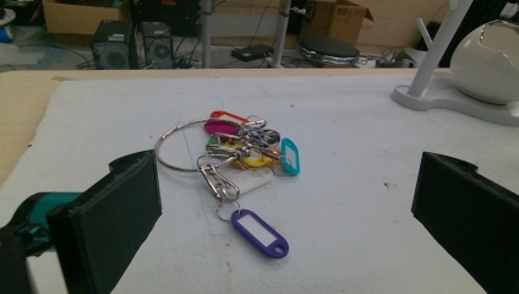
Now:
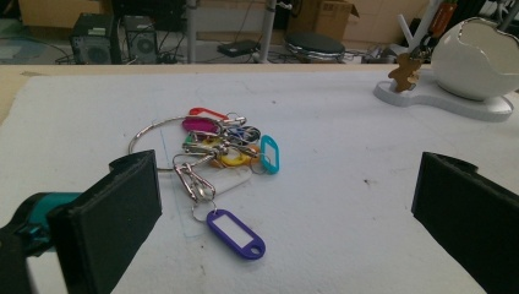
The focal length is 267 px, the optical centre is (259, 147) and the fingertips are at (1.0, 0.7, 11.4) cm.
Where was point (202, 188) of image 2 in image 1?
[225, 189]
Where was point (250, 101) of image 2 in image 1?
[269, 104]
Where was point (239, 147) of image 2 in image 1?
[261, 149]
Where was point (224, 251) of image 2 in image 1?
[249, 250]
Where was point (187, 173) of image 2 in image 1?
[212, 174]
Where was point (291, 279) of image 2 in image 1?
[315, 279]
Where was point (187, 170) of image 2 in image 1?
[212, 171]
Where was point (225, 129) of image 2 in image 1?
[247, 131]
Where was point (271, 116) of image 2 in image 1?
[290, 120]
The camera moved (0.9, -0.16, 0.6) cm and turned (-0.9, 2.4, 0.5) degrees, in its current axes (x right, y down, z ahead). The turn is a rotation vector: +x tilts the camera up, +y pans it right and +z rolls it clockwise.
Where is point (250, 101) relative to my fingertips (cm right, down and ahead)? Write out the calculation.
In image 1: (269, 104)
Lens distortion: small
Without the rotation = (269, 104) rotated by (0.9, -2.4, -0.5) degrees = (257, 100)
Parallax in x = 257 − 250 = 7 px, too small to triangulate
Depth ≈ 34.3 cm
Right of the camera = (x − centre x) × depth / focal length = (250 − 259) × 34.3 / 267 = -1.2 cm
Down from the camera = (y − centre y) × depth / focal length = (101 − 147) × 34.3 / 267 = -5.9 cm
Offset = (right, down, depth) − fingertips = (-1.2, -5.9, 34.3) − (1.0, 0.7, 11.4) = (-2.2, -6.6, 22.9) cm
Between the fingers? no
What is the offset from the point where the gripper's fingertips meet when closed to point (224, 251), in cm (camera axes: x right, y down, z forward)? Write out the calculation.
In image 1: (249, 250)
Lens distortion: small
Without the rotation = (249, 250) rotated by (0.9, -2.4, -0.5) degrees = (239, 246)
Parallax in x = 239 − 224 = 15 px
Pixels from centre = 239 − 259 = -20 px
Depth = (focal length × move right − pixels from centre × move ahead) / parallax = (267 × 0.9 − (-20) × 0.6) / 15 = (240.3 − (-12)) / 15 = 252.3 / 15 = 16.8 cm
Right of the camera = (x − centre x) × depth / focal length = (224 − 259) × 16.8 / 267 = -2.2 cm
Down from the camera = (y − centre y) × depth / focal length = (251 − 147) × 16.8 / 267 = 6.5 cm
Offset = (right, down, depth) − fingertips = (-2.2, 6.5, 16.8) − (1.0, 0.7, 11.4) = (-3.2, 5.8, 5.4) cm
Between the fingers? no
